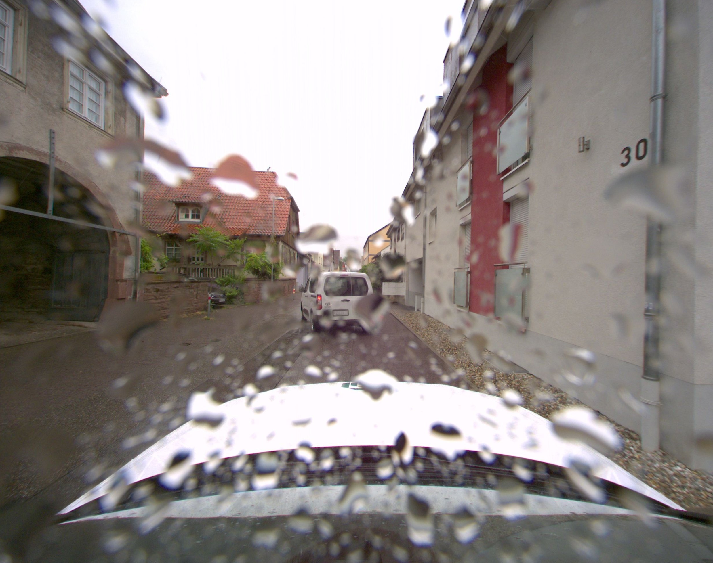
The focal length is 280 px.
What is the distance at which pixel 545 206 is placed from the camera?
4.23m

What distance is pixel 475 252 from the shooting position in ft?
22.7

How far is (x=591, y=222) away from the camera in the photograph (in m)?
3.37

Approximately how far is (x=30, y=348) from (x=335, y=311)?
20.1ft

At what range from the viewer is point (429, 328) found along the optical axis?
8462mm

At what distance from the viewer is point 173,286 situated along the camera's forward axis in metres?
9.90

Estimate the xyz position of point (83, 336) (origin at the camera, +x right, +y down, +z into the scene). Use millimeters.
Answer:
(-6335, 1257, 6610)

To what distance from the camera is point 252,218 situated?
1938cm

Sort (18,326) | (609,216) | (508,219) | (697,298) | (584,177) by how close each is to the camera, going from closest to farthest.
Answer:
(697,298), (609,216), (584,177), (508,219), (18,326)

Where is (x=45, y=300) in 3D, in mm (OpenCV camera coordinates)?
(-8716, 535, 7960)

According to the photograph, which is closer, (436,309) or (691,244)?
(691,244)

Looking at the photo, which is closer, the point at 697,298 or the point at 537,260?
the point at 697,298

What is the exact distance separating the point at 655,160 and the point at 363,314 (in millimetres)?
6157

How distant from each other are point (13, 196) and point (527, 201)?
42.3 feet

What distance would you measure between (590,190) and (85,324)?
11299 millimetres

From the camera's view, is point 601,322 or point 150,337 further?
point 150,337

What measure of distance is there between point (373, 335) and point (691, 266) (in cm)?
608

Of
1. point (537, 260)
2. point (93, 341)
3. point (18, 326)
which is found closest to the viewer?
point (537, 260)

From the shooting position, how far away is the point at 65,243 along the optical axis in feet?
25.6

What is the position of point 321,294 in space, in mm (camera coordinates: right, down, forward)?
(-929, 338, 7510)

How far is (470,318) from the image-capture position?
24.0 feet

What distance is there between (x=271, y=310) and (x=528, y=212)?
35.8ft

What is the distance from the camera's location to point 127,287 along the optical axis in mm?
8076
